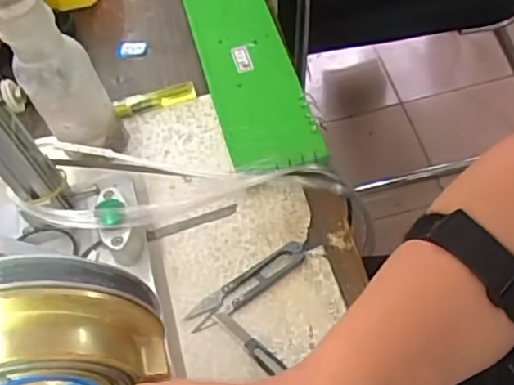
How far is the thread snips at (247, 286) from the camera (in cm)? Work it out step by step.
Opposite edges: (189, 328), (307, 243)
Physical span ≈ 11.0 cm
Span in the image = sqrt((307 - 189)^2 + (328 - 243)^2) = 145 px
Focal length ≈ 590 px
Distance from the camera = focal length * physical span / span in the image = 590 * 11.0 / 145 = 44.8 cm
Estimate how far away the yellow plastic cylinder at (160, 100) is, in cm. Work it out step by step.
Opposite edges: (115, 110), (196, 90)
Physical span ≈ 7.8 cm
Span in the image = sqrt((196 - 115)^2 + (110 - 90)^2) = 83 px
Distance from the camera = focal length * physical span / span in the image = 590 * 7.8 / 83 = 55.4 cm
